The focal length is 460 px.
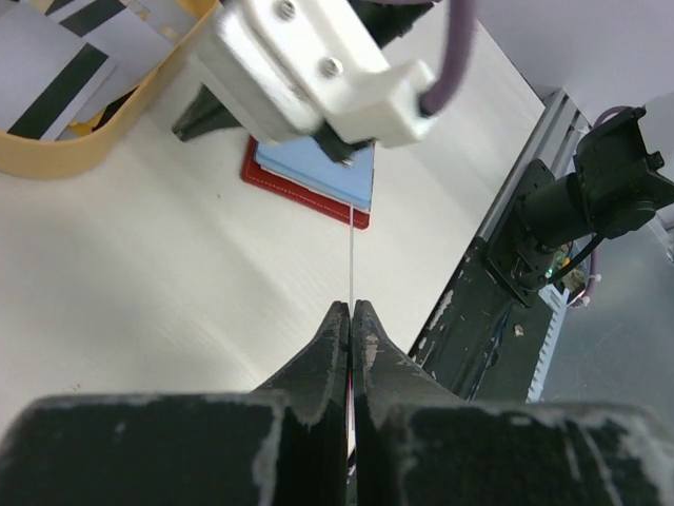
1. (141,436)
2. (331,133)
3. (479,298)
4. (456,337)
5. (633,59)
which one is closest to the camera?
(141,436)

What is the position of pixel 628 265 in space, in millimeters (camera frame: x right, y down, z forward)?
(381, 16, 574)

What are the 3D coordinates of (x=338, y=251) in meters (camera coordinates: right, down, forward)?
(0.002, -0.001, 0.332)

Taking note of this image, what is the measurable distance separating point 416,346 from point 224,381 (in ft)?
0.486

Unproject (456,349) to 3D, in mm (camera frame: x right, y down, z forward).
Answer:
(96, 77, 361)

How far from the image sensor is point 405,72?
0.402 ft

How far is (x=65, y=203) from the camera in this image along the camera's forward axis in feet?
0.807

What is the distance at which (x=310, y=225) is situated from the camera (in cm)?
32.6

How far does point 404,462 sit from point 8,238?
0.256 metres

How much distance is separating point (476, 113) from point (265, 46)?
0.427 m

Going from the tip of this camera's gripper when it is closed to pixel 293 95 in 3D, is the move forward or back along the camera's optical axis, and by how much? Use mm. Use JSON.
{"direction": "back", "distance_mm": 18}

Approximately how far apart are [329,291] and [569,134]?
0.485 metres

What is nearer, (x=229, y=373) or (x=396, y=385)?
(x=396, y=385)

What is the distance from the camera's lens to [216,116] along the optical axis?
0.244 m

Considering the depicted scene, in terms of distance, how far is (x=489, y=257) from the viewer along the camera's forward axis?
1.353 feet

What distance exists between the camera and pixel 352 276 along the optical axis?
0.331 m

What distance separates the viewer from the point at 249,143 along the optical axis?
0.321 meters

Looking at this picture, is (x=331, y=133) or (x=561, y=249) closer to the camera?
(x=331, y=133)

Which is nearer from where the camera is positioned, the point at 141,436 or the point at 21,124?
the point at 141,436

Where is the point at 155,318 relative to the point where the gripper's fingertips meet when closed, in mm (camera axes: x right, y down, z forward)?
(-103, 17, 101)

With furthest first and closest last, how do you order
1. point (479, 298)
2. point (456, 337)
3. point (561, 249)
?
point (561, 249) → point (479, 298) → point (456, 337)

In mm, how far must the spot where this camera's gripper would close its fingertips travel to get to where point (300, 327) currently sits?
151

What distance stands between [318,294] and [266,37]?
0.675ft

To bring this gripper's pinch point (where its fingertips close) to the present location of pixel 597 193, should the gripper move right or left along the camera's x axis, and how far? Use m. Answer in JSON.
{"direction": "right", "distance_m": 0.217}

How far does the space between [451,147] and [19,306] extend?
37.8cm

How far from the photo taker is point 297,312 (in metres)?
0.297

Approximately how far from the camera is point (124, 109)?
235mm
